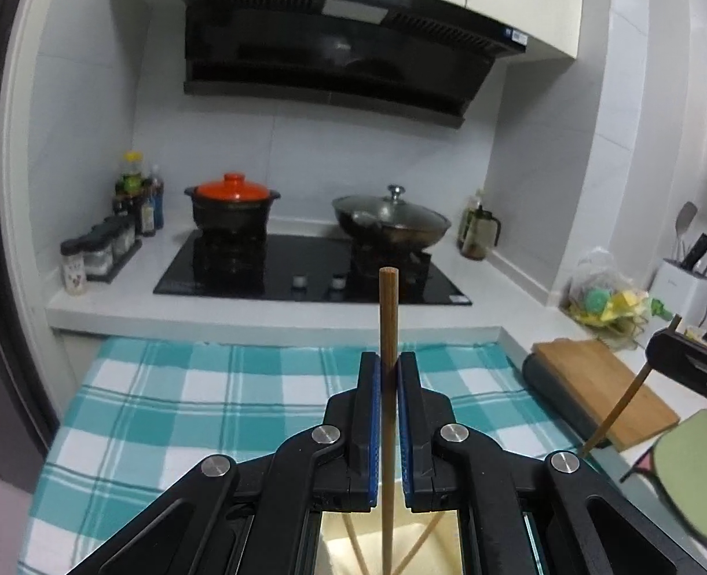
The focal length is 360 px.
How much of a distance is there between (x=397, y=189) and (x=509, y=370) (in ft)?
1.742

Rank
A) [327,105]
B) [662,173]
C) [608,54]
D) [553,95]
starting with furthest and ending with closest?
[327,105]
[553,95]
[662,173]
[608,54]

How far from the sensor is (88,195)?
69.7 cm

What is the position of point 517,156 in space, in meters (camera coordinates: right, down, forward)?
(0.533, -0.429, 1.024)

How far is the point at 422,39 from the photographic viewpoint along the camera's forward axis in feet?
2.556

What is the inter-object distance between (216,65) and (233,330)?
72.1cm

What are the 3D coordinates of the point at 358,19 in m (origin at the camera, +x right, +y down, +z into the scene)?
(-0.004, -0.679, 0.728)

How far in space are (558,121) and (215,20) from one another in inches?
38.43

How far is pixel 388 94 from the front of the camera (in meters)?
0.943

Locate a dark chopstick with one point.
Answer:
[387, 352]

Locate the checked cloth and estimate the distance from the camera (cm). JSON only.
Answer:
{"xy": [185, 410], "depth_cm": 49.0}

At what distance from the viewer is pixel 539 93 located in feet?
2.893

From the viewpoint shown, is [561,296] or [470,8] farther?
[561,296]

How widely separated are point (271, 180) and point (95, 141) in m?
0.577

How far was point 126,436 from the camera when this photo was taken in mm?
415

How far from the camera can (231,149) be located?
1017 mm

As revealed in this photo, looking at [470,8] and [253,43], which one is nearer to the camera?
[470,8]

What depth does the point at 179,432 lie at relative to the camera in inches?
17.73

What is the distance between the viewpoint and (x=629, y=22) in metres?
0.549
